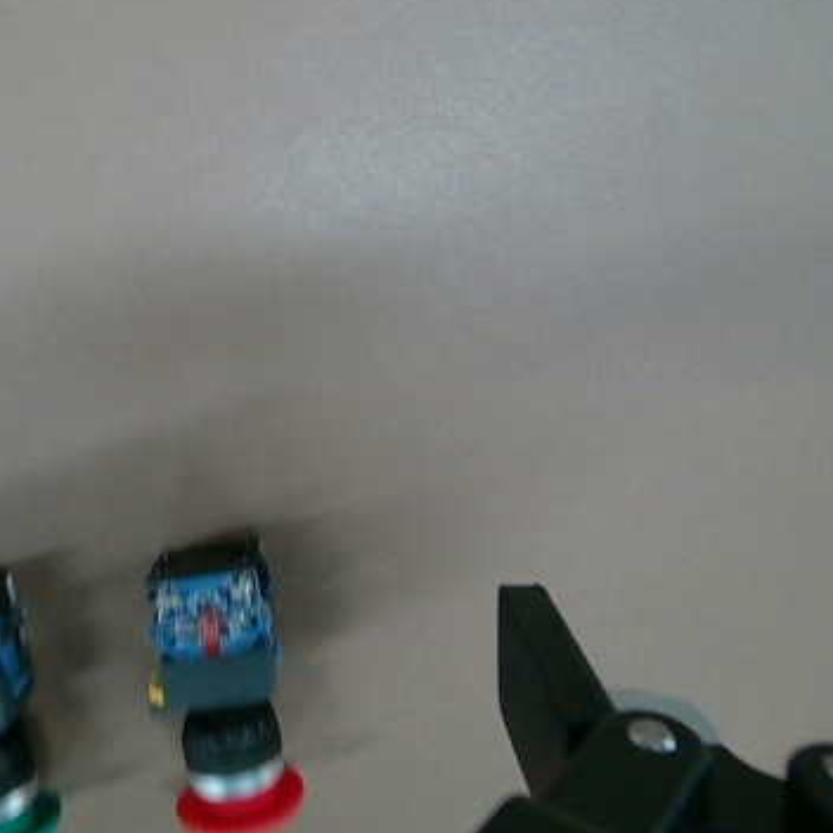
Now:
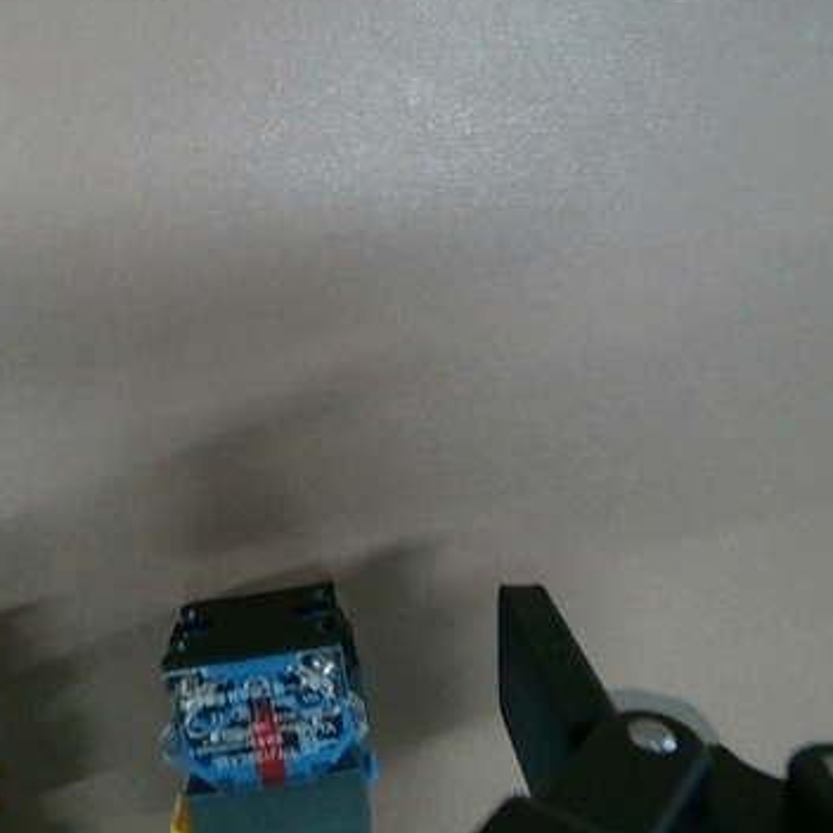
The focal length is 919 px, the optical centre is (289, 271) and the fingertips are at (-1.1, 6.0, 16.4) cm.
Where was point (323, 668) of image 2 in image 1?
[245, 584]
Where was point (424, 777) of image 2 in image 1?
[317, 665]
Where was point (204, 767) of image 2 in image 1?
[170, 647]
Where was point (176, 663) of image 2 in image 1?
[154, 581]
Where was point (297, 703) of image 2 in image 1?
[228, 607]
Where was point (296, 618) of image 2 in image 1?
[232, 559]
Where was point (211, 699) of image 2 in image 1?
[175, 604]
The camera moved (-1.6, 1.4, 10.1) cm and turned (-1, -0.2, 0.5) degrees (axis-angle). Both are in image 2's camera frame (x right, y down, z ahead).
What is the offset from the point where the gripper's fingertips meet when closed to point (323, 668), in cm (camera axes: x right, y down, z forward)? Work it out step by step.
In image 1: (245, 584)
Lens distortion: small
Without the rotation = (245, 584) rotated by (1, 0.2, -0.5) degrees = (251, 567)
Parallax in y = 567 - 668 = -101 px
Pixels from centre = 567 - 271 = 296 px
Depth = (focal length * move down - pixels from centre * move ahead) / parallax = (919 * 1.4 - 296 * 10.1) / (-101) = (1286.6 - 2989.6) / (-101) = -1703 / (-101) = 16.9 cm
Right of the camera = (x - centre x) * depth / focal length = (323 - 289) * 16.9 / 919 = 0.6 cm
Down from the camera = (y - centre y) * depth / focal length = (668 - 271) * 16.9 / 919 = 7.3 cm
From the fingertips = (right, down, depth) - fingertips = (0.6, 7.3, 16.9) - (-1.1, 6.0, 16.4) = (1.7, 1.3, 0.5) cm
Between the fingers? maybe
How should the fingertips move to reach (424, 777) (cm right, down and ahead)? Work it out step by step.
In image 1: (317, 665)
Lens distortion: small
Without the rotation = (317, 665) rotated by (1, 0.2, -0.5) degrees = (323, 646)
Parallax in y = 646 - 777 = -131 px
Pixels from centre = 646 - 271 = 375 px
Depth = (focal length * move down - pixels from centre * move ahead) / parallax = (919 * 1.4 - 375 * 10.1) / (-131) = (1286.6 - 3787.5) / (-131) = -2500.9 / (-131) = 19.1 cm
Right of the camera = (x - centre x) * depth / focal length = (424 - 289) * 19.1 / 919 = 2.8 cm
Down from the camera = (y - centre y) * depth / focal length = (777 - 271) * 19.1 / 919 = 10.5 cm
From the fingertips = (right, down, depth) - fingertips = (2.8, 10.5, 19.1) - (-1.1, 6.0, 16.4) = (3.9, 4.5, 2.7) cm
Between the fingers? no
